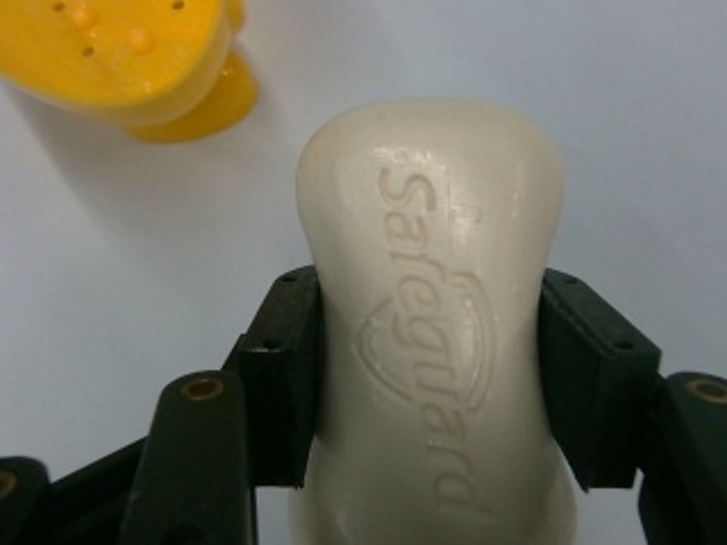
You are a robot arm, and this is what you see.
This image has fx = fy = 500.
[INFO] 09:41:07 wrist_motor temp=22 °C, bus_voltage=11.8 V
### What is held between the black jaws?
Soap

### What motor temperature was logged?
The logged motor temperature was 22 °C.

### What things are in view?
A bar of soap, a yellow plastic object with small holes, and black gripper jaws are in view on a white surface.

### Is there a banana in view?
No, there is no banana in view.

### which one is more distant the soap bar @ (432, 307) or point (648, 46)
point (648, 46)

